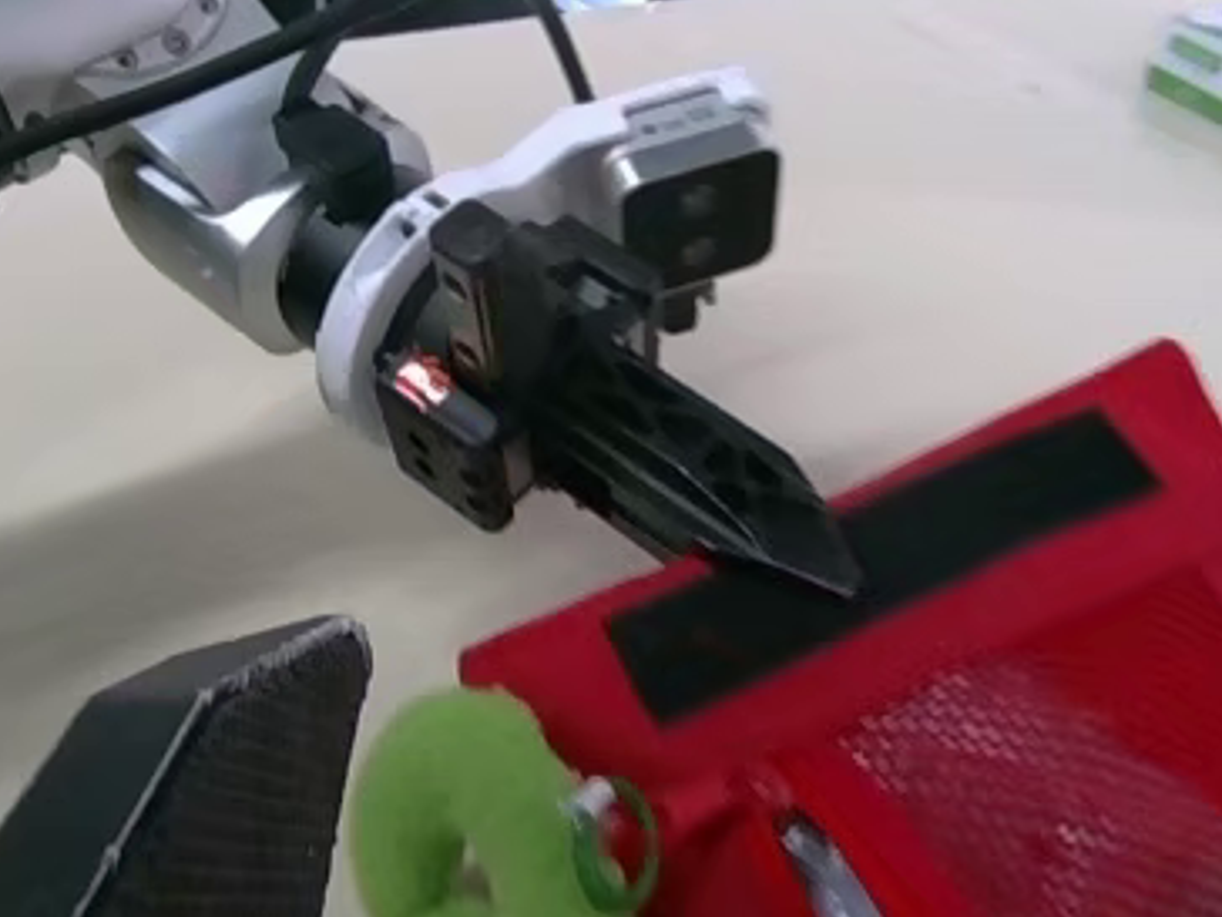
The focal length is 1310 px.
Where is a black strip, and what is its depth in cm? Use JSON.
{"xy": [706, 639], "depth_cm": 25.6}
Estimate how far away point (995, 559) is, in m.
0.266
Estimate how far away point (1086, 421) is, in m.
0.282
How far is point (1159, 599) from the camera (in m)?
0.265
